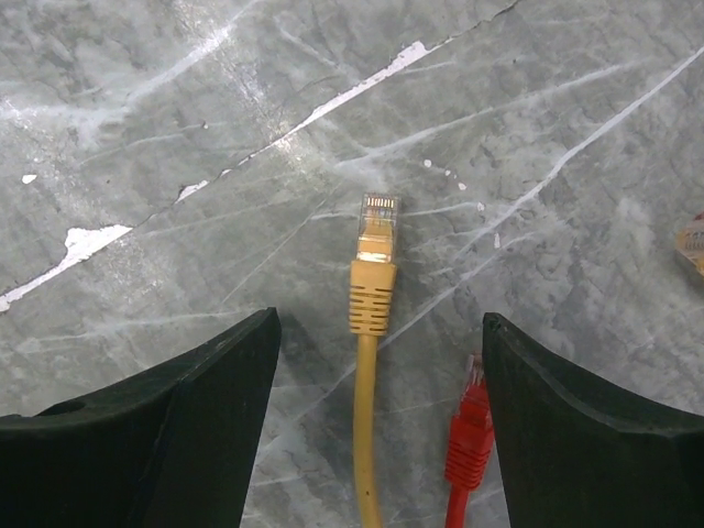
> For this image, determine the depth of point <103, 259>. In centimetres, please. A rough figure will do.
16 centimetres.
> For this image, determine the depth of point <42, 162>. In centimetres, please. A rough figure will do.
16 centimetres.
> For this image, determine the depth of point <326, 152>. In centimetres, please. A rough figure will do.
15 centimetres.
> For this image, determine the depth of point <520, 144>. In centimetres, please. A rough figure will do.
15 centimetres.
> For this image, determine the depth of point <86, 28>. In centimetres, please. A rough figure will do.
15 centimetres.
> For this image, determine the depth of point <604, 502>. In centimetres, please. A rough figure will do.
6 centimetres.
